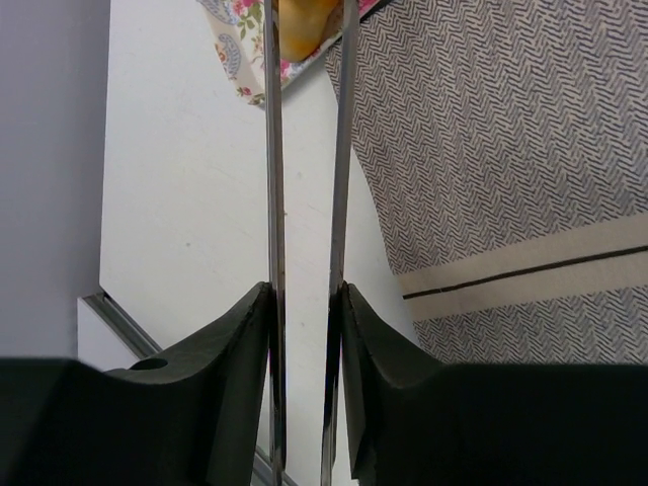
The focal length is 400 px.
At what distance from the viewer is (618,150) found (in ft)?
0.509

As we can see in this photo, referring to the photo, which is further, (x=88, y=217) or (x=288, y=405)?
(x=88, y=217)

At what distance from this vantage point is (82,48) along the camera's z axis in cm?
38.5

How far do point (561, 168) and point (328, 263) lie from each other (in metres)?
0.141

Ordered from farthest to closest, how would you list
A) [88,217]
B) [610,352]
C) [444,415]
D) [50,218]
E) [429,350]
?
[88,217] > [50,218] > [429,350] > [610,352] > [444,415]

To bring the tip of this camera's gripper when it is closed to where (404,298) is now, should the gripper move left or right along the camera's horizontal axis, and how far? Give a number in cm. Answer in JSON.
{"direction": "right", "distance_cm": 5.2}

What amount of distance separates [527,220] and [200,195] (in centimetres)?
24.6

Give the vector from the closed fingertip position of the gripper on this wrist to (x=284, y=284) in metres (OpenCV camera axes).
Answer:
(-0.022, 0.008, 0.130)

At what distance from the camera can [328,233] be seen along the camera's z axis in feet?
0.832

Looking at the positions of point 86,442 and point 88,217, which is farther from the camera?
point 88,217

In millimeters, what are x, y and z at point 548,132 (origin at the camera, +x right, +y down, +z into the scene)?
(96, -50, 169)

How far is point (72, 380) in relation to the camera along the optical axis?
0.034m

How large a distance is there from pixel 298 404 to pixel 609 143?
25.5cm

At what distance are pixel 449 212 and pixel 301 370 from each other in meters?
0.163

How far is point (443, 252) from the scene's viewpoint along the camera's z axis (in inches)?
8.11

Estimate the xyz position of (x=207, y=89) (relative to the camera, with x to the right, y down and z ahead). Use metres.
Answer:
(-0.089, -0.121, 0.298)

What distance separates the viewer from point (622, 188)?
156 mm

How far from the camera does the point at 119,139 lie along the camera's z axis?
15.42 inches

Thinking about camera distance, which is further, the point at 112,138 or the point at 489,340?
the point at 112,138

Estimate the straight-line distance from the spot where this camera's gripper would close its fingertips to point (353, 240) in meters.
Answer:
0.099

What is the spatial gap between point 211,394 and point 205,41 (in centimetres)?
29.5

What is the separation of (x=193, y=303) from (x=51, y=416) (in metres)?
0.347

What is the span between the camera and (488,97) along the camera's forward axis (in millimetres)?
179

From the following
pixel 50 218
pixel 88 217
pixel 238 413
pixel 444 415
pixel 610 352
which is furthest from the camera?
pixel 88 217

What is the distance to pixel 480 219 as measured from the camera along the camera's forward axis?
0.630 ft

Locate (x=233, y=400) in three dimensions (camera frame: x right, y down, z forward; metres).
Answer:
(-0.018, 0.029, 0.077)

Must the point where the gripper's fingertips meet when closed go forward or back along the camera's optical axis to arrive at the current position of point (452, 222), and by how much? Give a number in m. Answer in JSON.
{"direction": "forward", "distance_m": 0.051}
